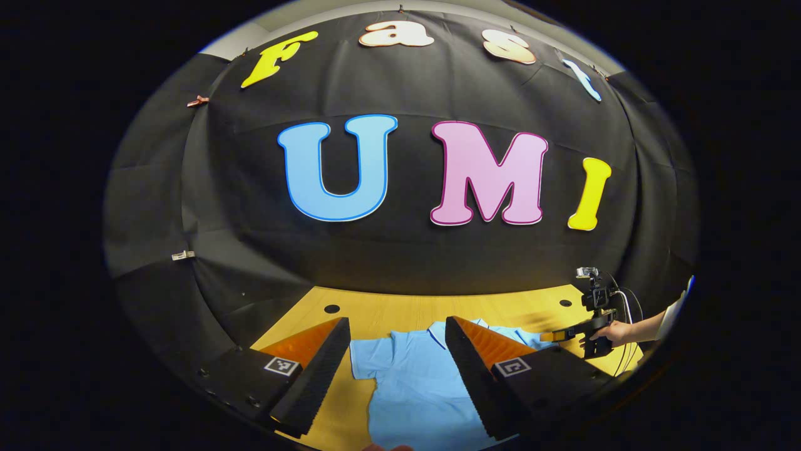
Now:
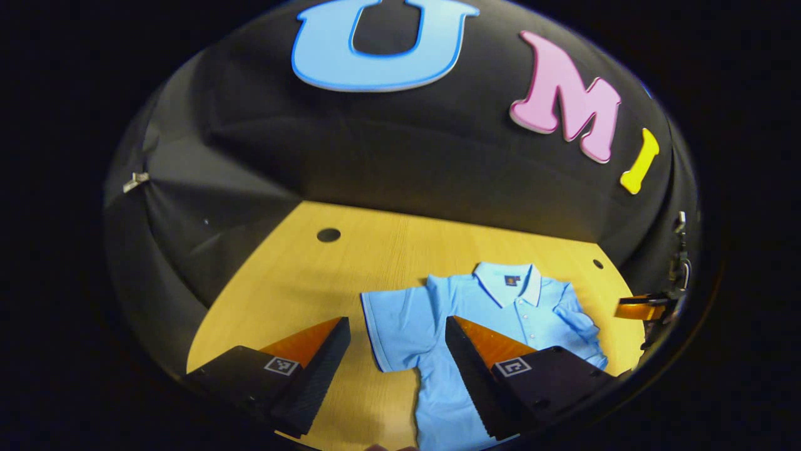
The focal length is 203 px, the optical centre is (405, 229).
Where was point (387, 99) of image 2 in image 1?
[353, 225]
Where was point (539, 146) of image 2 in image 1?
[464, 233]
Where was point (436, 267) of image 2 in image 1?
[402, 326]
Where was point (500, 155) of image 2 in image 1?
[434, 247]
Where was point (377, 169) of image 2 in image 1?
[358, 266]
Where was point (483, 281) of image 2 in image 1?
[433, 333]
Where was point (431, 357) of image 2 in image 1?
[385, 372]
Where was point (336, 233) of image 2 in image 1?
[337, 307]
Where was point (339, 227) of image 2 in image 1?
[339, 304]
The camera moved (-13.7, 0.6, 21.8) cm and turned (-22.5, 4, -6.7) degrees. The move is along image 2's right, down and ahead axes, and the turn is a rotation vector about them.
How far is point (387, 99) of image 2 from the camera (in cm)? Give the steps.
Same point in image 1: (353, 225)
Lens distortion: too large to triangulate
Estimated depth ≈ 26.9 cm
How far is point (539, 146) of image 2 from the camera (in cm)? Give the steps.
Same point in image 1: (464, 233)
Lens distortion: too large to triangulate
Estimated depth ≈ 30.7 cm
